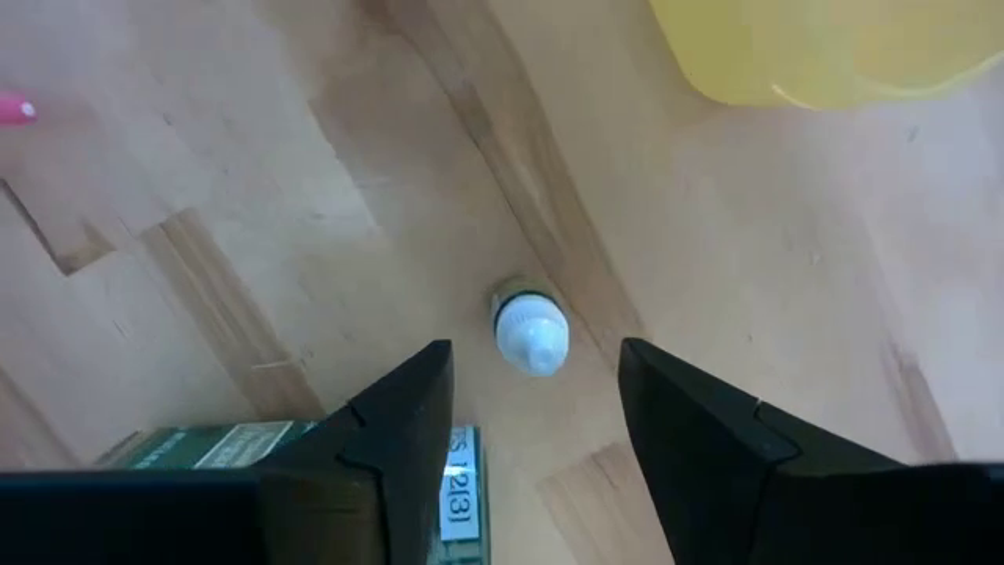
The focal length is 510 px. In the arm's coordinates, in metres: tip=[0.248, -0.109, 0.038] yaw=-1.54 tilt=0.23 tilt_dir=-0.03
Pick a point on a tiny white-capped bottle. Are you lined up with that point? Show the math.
Tiny white-capped bottle: pixel (529, 333)
Spot straight below the gripper: (544, 361)
Offset right in the picture ~ -0.004 m
Offset up in the picture ~ 0.006 m
Picture right, in the arm's axes = (cos(yaw), sin(yaw)) = (cos(-1.54), sin(-1.54)) = (0.031, -1.000)
Picture up, in the arm's axes = (-sin(yaw), cos(yaw)) = (1.000, 0.031)
Move = offset right * picture right + offset up * picture up = -0.004 * (0.031, -1.000) + 0.006 * (1.000, 0.031) = (0.006, 0.004) m
New position = tip + move = (0.248, -0.109) + (0.006, 0.004) = (0.254, -0.105) m
Distance to move = sqrt(0.006**2 + 0.004**2) = 0.007 m
Lined up (within 0.02 m)? 0.007 < 0.02, so yes
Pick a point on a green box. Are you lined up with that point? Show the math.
Green box: pixel (237, 448)
Spot straight below the gripper: (544, 361)
Offset right in the picture ~ -0.081 m
Offset up in the picture ~ -0.031 m
Picture right, in the arm's axes = (cos(yaw), sin(yaw)) = (cos(-1.54), sin(-1.54)) = (0.031, -1.000)
Picture up, in the arm's axes = (-sin(yaw), cos(yaw)) = (1.000, 0.031)
Move = offset right * picture right + offset up * picture up = -0.081 * (0.031, -1.000) + (-0.031) * (1.000, 0.031) = (-0.034, 0.080) m
New position = tip + move = (0.248, -0.109) + (-0.034, 0.080) = (0.214, -0.029) m
Distance to move = sqrt((-0.034)**2 + 0.080**2) = 0.087 m
Lined up (within 0.02 m)? 0.087 >= 0.02, so no
